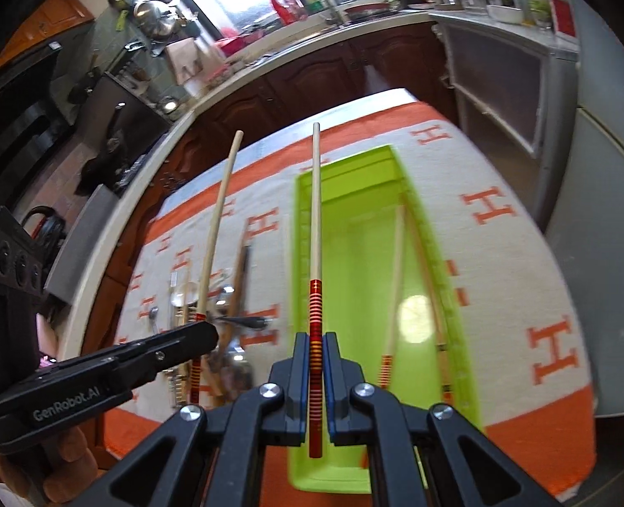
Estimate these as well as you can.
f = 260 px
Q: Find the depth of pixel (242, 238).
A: About 34.8 centimetres
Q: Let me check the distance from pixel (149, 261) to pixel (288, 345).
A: About 41.6 centimetres
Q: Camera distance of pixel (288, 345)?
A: About 22.6 centimetres
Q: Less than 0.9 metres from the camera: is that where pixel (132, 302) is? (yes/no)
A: Yes
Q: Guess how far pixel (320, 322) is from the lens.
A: About 12.1 centimetres
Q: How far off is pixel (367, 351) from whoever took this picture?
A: About 18.9 centimetres
